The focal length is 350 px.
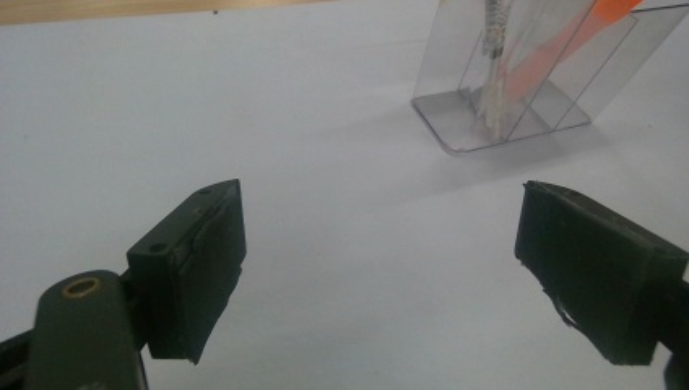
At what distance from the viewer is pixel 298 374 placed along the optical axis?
140mm

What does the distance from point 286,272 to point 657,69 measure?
37.6 cm

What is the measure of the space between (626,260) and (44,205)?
23.0 cm

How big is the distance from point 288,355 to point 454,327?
0.242 feet

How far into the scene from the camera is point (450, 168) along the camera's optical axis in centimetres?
21.6

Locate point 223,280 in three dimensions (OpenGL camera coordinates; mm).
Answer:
(-28, -20, -83)

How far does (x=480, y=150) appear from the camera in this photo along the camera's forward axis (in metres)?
0.228

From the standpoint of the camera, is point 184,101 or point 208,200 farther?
point 184,101

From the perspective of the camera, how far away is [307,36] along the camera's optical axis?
0.294 m

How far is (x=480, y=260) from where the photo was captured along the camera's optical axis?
17.9cm

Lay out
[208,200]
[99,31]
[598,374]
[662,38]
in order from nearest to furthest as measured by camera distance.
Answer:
1. [208,200]
2. [598,374]
3. [662,38]
4. [99,31]

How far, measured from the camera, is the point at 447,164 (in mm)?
218

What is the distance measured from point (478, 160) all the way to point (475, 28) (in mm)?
79

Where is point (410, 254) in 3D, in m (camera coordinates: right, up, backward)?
(0.034, -0.030, -0.177)

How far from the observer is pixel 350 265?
17.1cm

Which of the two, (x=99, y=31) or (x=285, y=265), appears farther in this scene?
(x=99, y=31)

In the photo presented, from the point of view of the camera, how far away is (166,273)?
6.5 cm

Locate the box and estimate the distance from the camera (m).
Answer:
[522, 90], 0.195 m
